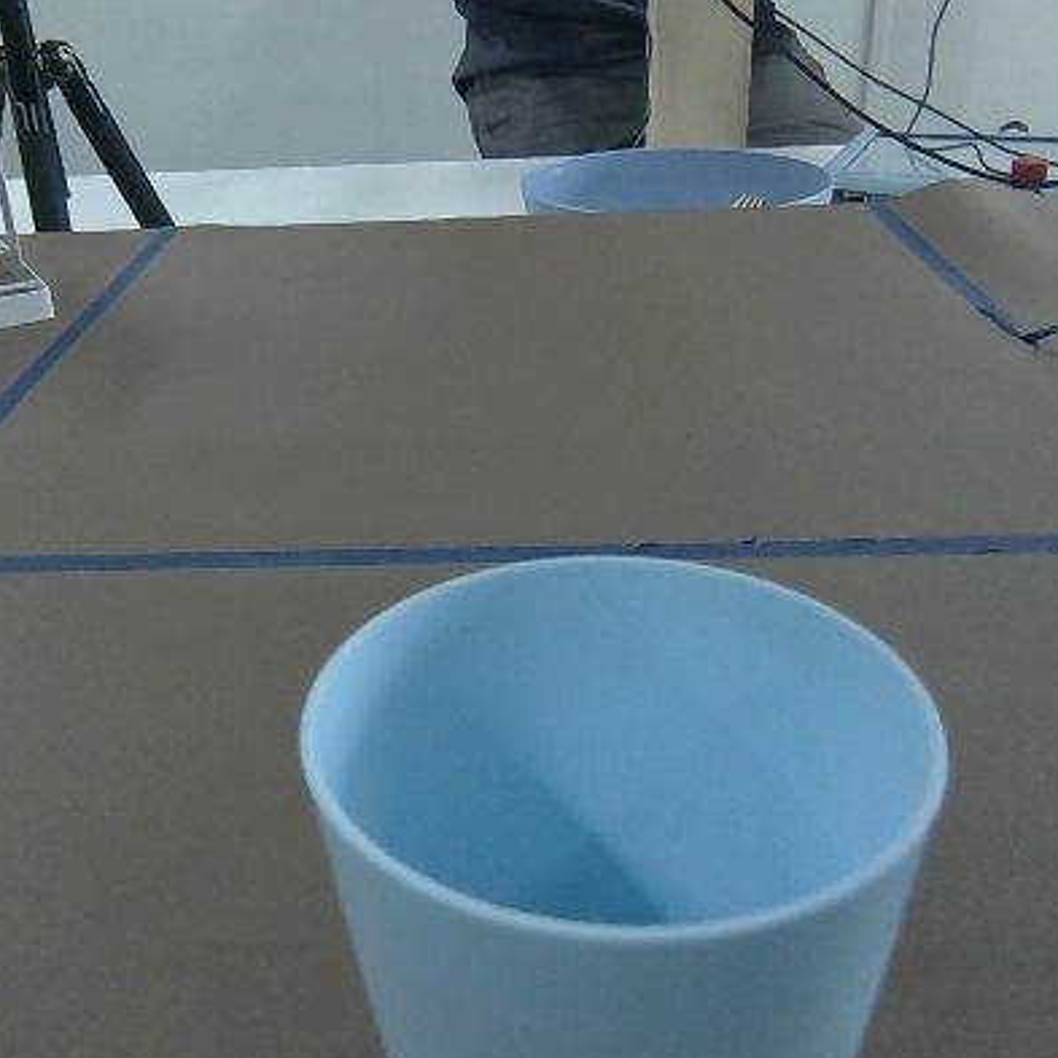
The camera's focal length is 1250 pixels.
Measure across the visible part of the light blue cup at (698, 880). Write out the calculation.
Real size ≈ 6.3 cm
Endpoints: (337, 880), (911, 880)
Apparent size = 911 - 337 = 574 px
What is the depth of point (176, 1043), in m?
0.219
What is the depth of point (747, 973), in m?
0.127
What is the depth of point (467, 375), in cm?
49.7
